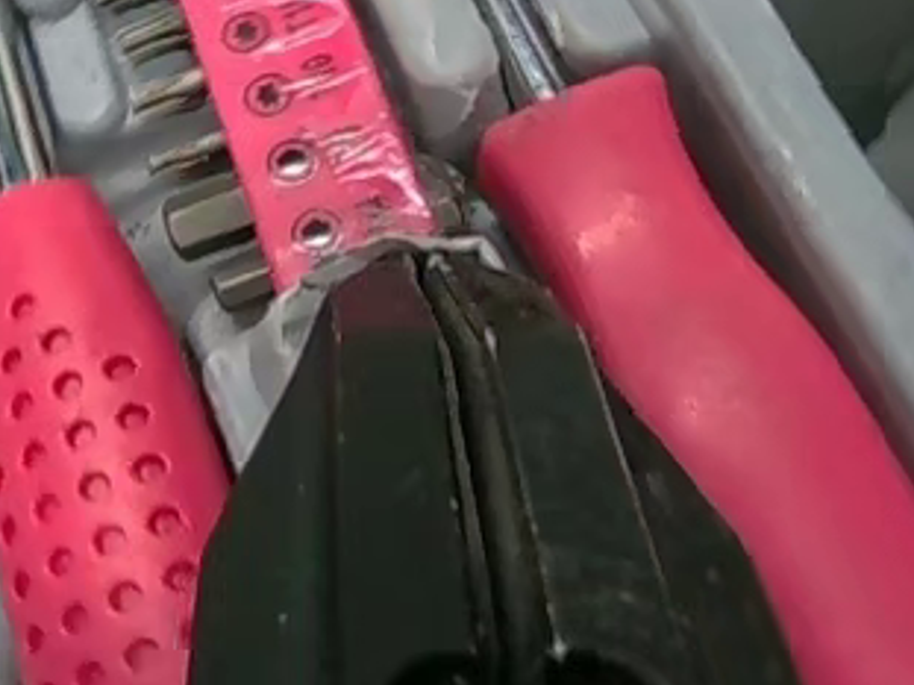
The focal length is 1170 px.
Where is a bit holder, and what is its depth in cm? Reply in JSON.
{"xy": [265, 77], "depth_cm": 10.4}
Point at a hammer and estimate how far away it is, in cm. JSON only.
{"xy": [69, 445], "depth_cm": 9.2}
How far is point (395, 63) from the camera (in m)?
0.106
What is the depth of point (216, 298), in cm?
10.4
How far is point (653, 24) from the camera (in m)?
0.103
